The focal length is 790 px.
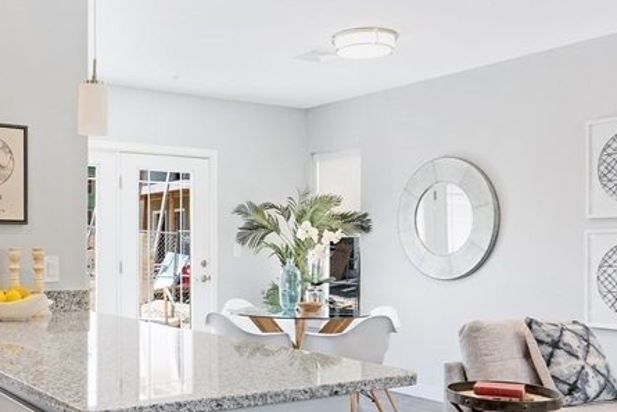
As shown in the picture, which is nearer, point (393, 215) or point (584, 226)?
point (584, 226)

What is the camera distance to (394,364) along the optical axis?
657cm

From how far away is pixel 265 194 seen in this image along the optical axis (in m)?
7.23

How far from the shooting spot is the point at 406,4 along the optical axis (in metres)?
4.39

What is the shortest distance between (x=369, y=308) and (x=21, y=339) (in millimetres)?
4760

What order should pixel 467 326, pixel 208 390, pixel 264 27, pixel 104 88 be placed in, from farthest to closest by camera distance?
1. pixel 264 27
2. pixel 467 326
3. pixel 104 88
4. pixel 208 390

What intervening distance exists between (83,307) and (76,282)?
0.12m

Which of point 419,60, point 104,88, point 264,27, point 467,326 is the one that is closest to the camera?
point 104,88

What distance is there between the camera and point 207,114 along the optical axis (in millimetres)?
6854

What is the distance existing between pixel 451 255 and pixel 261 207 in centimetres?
169

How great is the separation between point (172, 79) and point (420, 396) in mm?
3170

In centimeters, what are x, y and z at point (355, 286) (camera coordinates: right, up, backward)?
(39, -71, -703)

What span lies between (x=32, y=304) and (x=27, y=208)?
539mm

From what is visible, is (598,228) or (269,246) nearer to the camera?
(598,228)

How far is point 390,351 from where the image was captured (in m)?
6.61

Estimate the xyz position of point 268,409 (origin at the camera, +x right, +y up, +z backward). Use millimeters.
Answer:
(-86, -424, -1625)

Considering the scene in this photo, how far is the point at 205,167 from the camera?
22.5 feet

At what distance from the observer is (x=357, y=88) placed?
261 inches

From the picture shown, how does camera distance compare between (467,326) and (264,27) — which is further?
(264,27)

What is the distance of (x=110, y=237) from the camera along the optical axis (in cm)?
641

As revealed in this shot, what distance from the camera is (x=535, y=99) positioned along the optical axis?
5627 mm

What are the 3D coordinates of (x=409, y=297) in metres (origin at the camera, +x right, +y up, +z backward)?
(0.79, -0.74, -6.50)

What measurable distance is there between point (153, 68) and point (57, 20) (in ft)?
7.75
